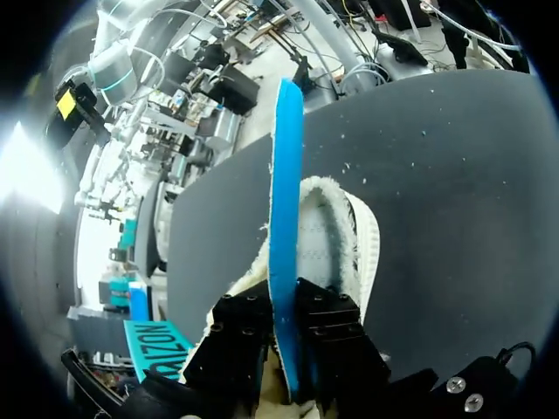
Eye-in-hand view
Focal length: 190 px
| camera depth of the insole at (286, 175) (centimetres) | 8.8 |
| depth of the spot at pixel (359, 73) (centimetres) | 66.5 |
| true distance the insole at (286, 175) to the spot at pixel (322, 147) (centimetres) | 12.9 |
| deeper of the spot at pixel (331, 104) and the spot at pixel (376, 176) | spot at pixel (331, 104) |
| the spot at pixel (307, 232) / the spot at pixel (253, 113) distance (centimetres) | 206.4 |
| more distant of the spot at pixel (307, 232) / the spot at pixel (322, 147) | spot at pixel (322, 147) |
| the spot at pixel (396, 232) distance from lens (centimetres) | 13.0 |
